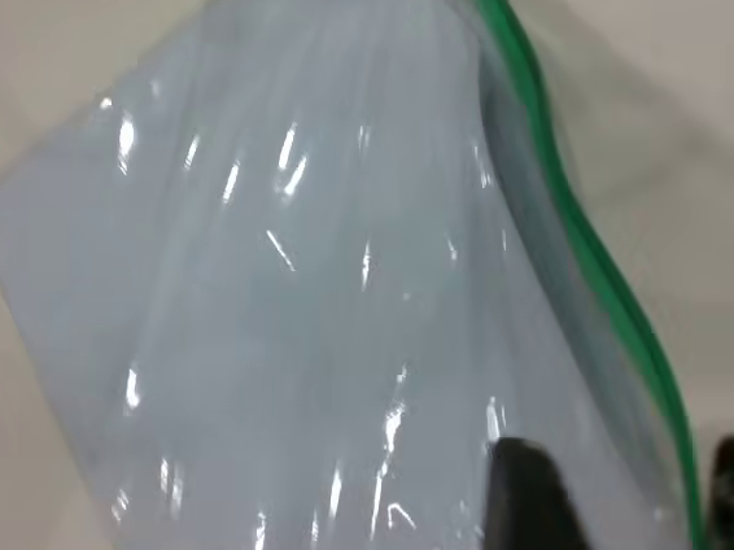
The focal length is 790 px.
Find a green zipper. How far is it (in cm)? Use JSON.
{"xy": [579, 232], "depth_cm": 25.6}
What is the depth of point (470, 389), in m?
0.26
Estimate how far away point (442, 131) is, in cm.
28.3
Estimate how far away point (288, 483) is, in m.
0.28
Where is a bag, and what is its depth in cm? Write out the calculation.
Pixel: (269, 324)
Edge pixels: (70, 448), (589, 227)
Span in pixels = √((589 − 70)² + (448 − 227)²) = 564 px
True span ≈ 21.3 cm
Distance = focal length × true span ÷ span in pixels = 790 × 21.3 ÷ 564 = 29.8 cm
